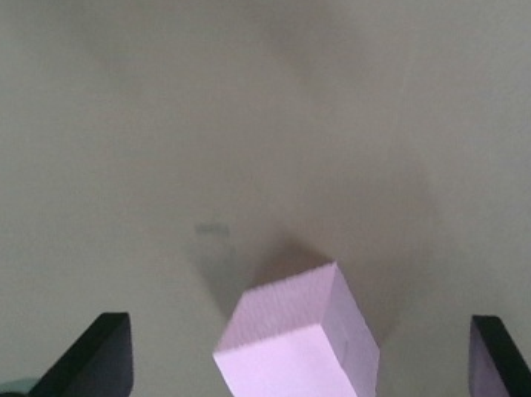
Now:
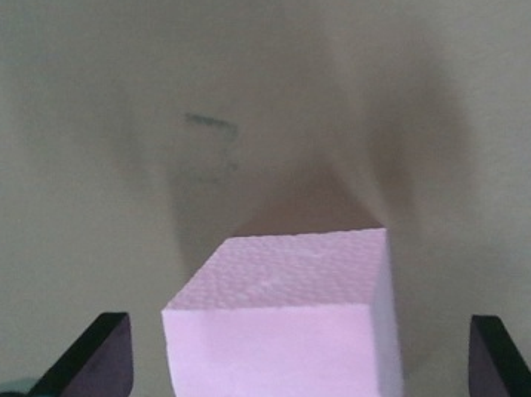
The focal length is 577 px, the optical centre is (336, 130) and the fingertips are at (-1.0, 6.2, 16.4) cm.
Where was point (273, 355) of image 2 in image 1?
[276, 365]
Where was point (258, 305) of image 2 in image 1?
[263, 339]
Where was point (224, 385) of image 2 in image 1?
[260, 385]
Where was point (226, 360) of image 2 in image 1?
[256, 373]
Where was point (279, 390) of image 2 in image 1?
[285, 382]
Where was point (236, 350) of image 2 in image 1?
[255, 368]
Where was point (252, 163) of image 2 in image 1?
[244, 246]
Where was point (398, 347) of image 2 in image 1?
[366, 330]
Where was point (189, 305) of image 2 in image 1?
[226, 348]
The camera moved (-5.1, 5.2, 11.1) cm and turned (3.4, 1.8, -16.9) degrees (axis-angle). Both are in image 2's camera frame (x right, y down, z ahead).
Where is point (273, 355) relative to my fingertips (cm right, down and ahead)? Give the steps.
In image 1: (276, 365)
Lens distortion: small
With the camera's turn undone = (276, 365) rotated by (-3.4, -1.8, 16.9) degrees = (183, 375)
Disparity in x = 183 − 273 = -90 px
Pixels from centre = 183 − 336 = -153 px
Depth = (focal length × move right − pixels from centre × move ahead) ÷ disparity = (577 × (-5.1) − (-153) × 11.1) ÷ (-90) = (-2942.7 − (-1698.3)) ÷ (-90) = -1244.4 ÷ (-90) = 13.8 cm
Right of the camera = (x − centre x) × depth ÷ focal length = (273 − 336) × 13.8 ÷ 577 = -1.5 cm
Down from the camera = (y − centre y) × depth ÷ focal length = (355 − 130) × 13.8 ÷ 577 = 5.4 cm
Offset = (right, down, depth) − fingertips = (-1.5, 5.4, 13.8) − (-1.0, 6.2, 16.4) = (-0.5, -0.8, -2.6) cm
Between the fingers? maybe
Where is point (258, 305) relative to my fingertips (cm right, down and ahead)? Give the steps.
In image 1: (263, 339)
Lens distortion: small
With the camera's turn undone = (263, 339) rotated by (-3.4, -1.8, 16.9) degrees = (178, 345)
Disparity in x = 178 − 258 = -80 px
Pixels from centre = 178 − 336 = -158 px
Depth = (focal length × move right − pixels from centre × move ahead) ÷ disparity = (577 × (-5.1) − (-158) × 11.1) ÷ (-80) = (-2942.7 − (-1753.8)) ÷ (-80) = -1188.9 ÷ (-80) = 14.9 cm
Right of the camera = (x − centre x) × depth ÷ focal length = (258 − 336) × 14.9 ÷ 577 = -2.0 cm
Down from the camera = (y − centre y) × depth ÷ focal length = (305 − 130) × 14.9 ÷ 577 = 4.5 cm
Offset = (right, down, depth) − fingertips = (-2.0, 4.5, 14.9) − (-1.0, 6.2, 16.4) = (-1.0, -1.7, -1.5) cm
Between the fingers? no
